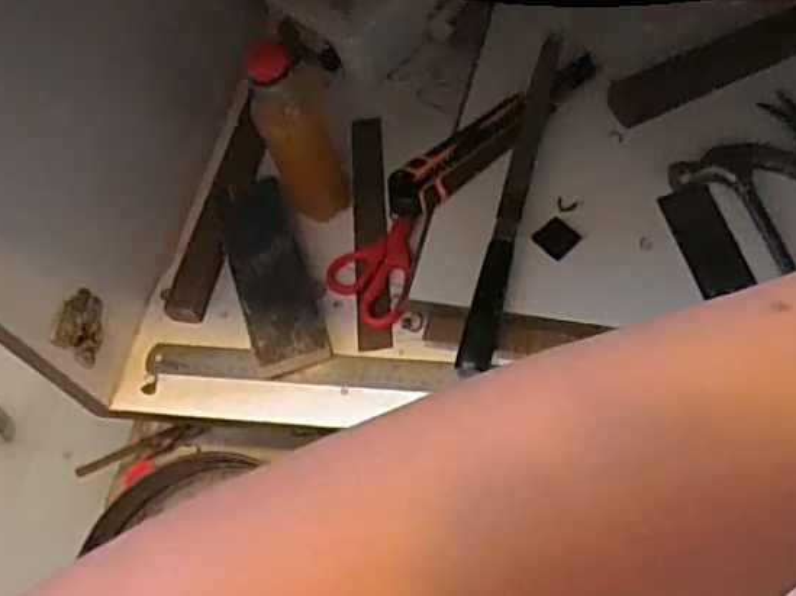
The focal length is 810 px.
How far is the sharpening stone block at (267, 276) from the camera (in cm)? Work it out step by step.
Endpoints: (248, 184), (301, 369)
Real span ≈ 16.2 cm
Apparent span = √((301 − 248)² + (369 − 184)²) = 192 px
Distance = focal length × real span ÷ apparent span = 810 × 16.2 ÷ 192 = 68.3 cm
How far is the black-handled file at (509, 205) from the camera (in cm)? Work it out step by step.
Endpoints: (556, 34), (471, 375)
Real span ≈ 27.8 cm
Apparent span = √((556 − 471)² + (375 − 34)²) = 351 px
Distance = focal length × real span ÷ apparent span = 810 × 27.8 ÷ 351 = 64.2 cm
